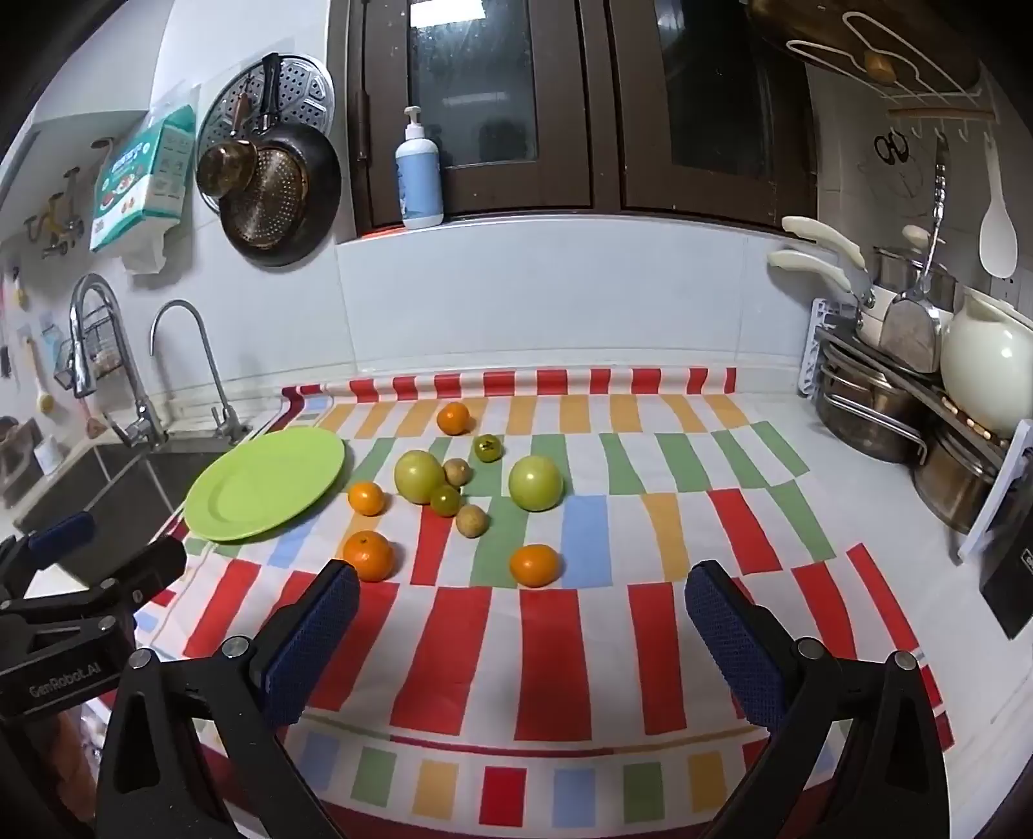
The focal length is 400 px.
Of the left or right border of the picture, which does the green plate at (270, 479) sit away from?
right
If a second camera were placed far out along the first camera's view direction, facing back at it, which object would it see as closer, the soap bottle at (418, 164) or the orange at (532, 563)?
the soap bottle
If the image is covered over from the bottom upward, is the orange at (532, 563) hidden before the soap bottle at (418, 164)?
yes
Suppose one were moved onto the camera's line of sight to the other, both keeping their distances. Which of the soap bottle at (418, 164) or the orange at (532, 563) would be blocked?
the soap bottle
